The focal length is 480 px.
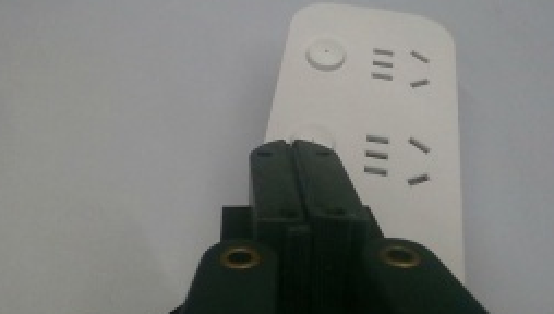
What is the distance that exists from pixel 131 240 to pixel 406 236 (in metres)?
0.099

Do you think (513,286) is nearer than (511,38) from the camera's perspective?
Yes

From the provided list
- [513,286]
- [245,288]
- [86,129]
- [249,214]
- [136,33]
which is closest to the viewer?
[245,288]

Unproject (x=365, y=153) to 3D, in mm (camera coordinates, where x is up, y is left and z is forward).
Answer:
(1, -30, 166)

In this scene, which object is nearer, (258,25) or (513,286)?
(513,286)

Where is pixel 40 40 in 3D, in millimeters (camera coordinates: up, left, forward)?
(58, 118, 227)

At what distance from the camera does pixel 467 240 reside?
0.616 feet

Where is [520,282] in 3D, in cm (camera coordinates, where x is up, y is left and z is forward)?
(-4.6, -8.8, 18.1)

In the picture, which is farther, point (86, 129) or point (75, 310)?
point (86, 129)

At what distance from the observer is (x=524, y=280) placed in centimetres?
18.1

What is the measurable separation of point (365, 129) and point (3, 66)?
17.2 centimetres

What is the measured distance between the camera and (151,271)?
0.171 metres

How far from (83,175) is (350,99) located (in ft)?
0.362

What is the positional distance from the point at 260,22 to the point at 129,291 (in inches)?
5.78

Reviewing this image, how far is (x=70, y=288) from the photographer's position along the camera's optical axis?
0.540 feet

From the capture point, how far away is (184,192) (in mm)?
189

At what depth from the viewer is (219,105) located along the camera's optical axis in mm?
213

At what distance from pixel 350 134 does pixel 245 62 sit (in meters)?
0.081

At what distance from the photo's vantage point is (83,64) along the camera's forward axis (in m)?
0.220

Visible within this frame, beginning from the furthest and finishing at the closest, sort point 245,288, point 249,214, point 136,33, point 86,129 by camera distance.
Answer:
point 136,33, point 86,129, point 249,214, point 245,288

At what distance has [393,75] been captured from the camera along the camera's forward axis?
0.609ft

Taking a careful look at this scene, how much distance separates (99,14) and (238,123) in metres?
0.101

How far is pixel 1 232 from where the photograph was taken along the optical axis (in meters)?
0.173
